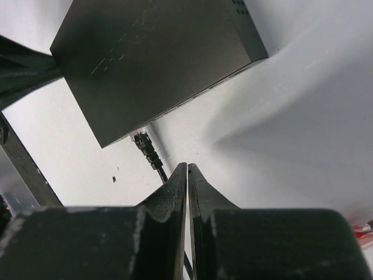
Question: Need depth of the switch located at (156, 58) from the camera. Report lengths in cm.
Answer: 13.9 cm

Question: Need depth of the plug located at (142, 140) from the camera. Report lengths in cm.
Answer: 19.0 cm

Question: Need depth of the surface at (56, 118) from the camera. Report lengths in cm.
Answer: 31.4 cm

